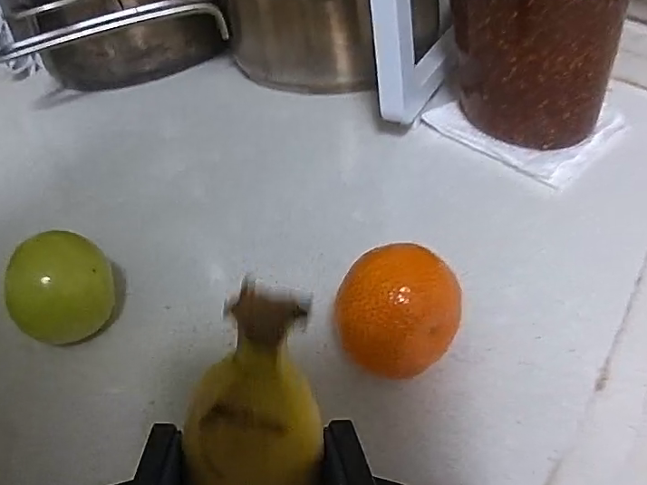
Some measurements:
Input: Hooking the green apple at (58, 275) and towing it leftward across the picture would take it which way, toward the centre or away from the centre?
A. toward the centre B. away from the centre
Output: B
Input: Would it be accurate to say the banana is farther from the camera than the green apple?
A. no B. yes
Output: A
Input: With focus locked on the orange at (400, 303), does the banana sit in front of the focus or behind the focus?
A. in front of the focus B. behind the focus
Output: A
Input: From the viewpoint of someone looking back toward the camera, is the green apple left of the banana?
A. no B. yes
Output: A
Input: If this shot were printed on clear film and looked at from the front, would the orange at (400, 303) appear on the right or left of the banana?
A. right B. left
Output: A
